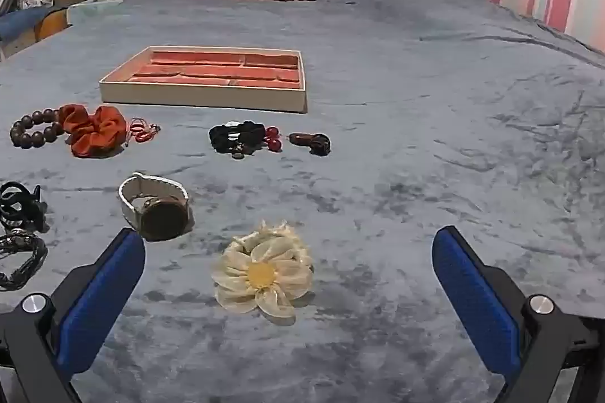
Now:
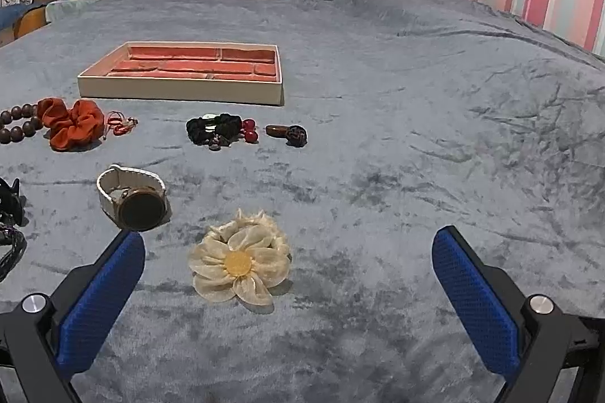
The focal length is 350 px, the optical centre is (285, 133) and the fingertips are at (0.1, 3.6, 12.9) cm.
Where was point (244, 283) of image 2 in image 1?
[266, 295]
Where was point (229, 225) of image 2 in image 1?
[252, 236]
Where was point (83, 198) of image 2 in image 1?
[105, 206]
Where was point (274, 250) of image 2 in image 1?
[297, 262]
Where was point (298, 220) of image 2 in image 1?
[322, 230]
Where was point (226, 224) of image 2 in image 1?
[250, 235]
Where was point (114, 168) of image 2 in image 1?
[136, 176]
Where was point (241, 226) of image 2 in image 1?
[264, 237]
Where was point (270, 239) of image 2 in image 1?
[293, 251]
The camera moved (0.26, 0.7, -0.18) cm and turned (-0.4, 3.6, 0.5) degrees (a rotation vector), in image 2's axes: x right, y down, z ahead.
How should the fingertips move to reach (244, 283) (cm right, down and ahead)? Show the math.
Same point in image 1: (266, 295)
Lens distortion: too large to triangulate
Estimated depth ≈ 22.9 cm
Right of the camera ≈ -2.9 cm
Down from the camera ≈ 10.6 cm
Offset = (right, down, depth) − fingertips = (-2.9, 10.6, 22.9) − (0.1, 3.6, 12.9) = (-3.0, 7.0, 10.0) cm
Between the fingers? no
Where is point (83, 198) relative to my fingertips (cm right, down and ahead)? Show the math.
Same point in image 1: (105, 206)
Lens distortion: too large to triangulate
Estimated depth ≈ 29.6 cm
Right of the camera ≈ -19.8 cm
Down from the camera ≈ 6.4 cm
Offset = (right, down, depth) − fingertips = (-19.8, 6.4, 29.6) − (0.1, 3.6, 12.9) = (-19.9, 2.8, 16.7) cm
Between the fingers? no
